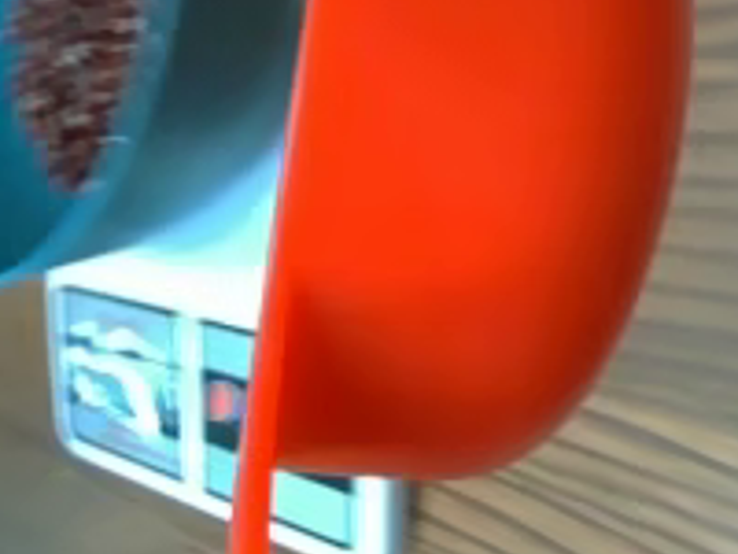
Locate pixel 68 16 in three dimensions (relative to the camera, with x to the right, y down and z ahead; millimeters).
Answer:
(-85, -73, 333)

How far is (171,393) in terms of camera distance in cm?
36.9

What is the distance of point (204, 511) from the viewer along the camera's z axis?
1.273ft

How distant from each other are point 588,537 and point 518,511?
0.020 metres

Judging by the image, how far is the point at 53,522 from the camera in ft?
1.474

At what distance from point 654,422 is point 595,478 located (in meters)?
0.021

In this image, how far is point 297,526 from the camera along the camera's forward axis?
0.337 metres

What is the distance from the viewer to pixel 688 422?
0.898 feet

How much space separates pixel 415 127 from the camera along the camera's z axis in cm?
9.6

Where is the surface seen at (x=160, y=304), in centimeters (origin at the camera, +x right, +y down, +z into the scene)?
(-6.5, 0.9, 36.7)

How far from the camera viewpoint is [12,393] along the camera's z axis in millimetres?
466

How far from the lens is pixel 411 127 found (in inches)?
3.79

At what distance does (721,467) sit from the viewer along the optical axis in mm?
268

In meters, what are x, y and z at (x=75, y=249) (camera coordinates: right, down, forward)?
(-0.066, -0.006, 0.266)

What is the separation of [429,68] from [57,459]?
0.381m
